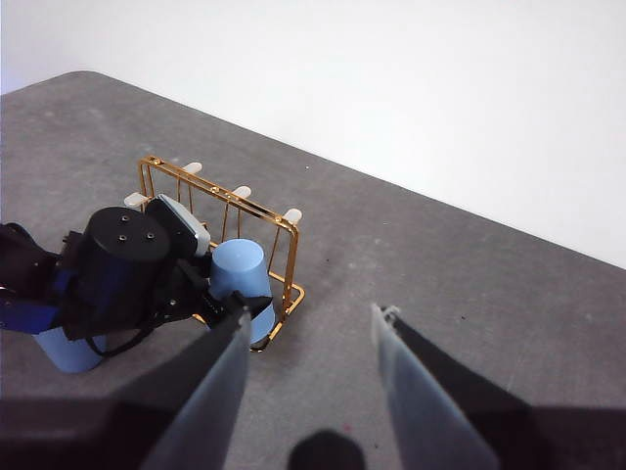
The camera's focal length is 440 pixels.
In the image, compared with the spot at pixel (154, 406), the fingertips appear higher.
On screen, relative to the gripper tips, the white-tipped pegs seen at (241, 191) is higher.
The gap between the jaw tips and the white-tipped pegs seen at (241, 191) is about 44cm.
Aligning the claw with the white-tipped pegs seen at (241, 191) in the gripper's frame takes 10cm left and 8cm down.
